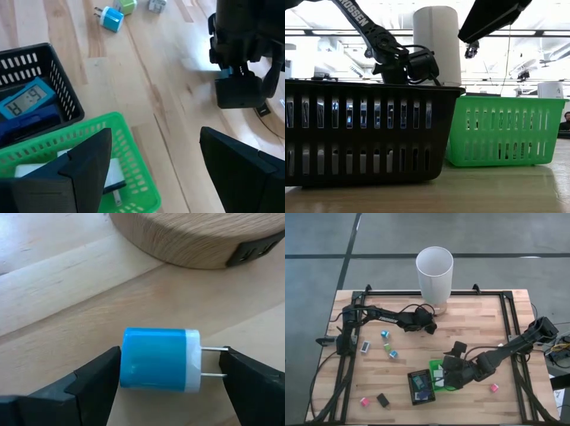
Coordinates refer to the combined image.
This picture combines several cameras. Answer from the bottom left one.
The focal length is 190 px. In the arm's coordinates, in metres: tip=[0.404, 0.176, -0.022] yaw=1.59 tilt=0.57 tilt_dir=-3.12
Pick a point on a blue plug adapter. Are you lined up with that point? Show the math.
Blue plug adapter: at (159, 359)
Where the gripper would land: (170, 355)
Offset right in the image ≈ -0.007 m
Offset up in the image ≈ -0.003 m
Image right, in the arm's axes = (cos(yaw), sin(yaw)) = (cos(1.59), sin(1.59)) = (-0.019, 1.000)
Image up, in the arm's axes = (-sin(yaw), cos(yaw)) = (-1.000, -0.019)
Move = offset right × image right + offset up × image up = -0.007 × (-0.019, 1.000) + (-0.003) × (-1.000, -0.019) = (0.003, -0.007) m
Target = tip + move = (0.404, 0.176) + (0.003, -0.007) = (0.407, 0.169) m
Distance to move = √(0.003² + (-0.007)²) = 0.008 m
Lined up (within 0.02 m)? 0.008 < 0.02, so yes
